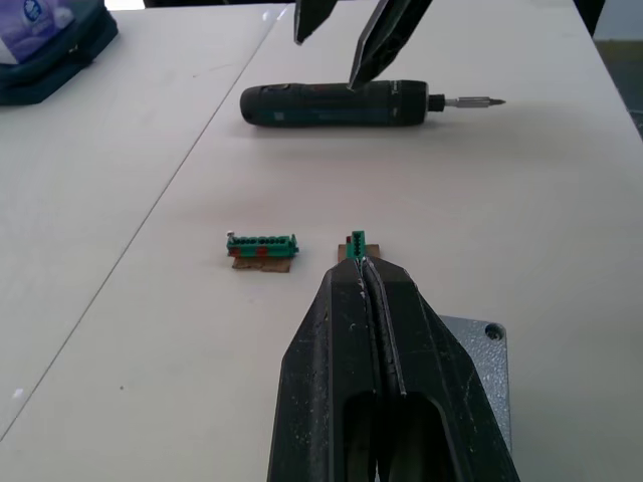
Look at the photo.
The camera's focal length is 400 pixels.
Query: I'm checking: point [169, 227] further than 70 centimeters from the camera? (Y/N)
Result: N
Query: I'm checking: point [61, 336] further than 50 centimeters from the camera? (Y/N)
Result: N
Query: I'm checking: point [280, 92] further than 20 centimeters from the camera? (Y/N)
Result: Y
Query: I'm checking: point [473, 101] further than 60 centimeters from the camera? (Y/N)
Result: N
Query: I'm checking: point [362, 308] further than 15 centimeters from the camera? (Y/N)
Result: N
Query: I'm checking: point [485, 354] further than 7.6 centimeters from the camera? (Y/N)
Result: Y
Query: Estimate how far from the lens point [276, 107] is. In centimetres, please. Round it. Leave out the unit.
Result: 33
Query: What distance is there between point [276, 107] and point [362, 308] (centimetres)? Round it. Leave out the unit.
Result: 29
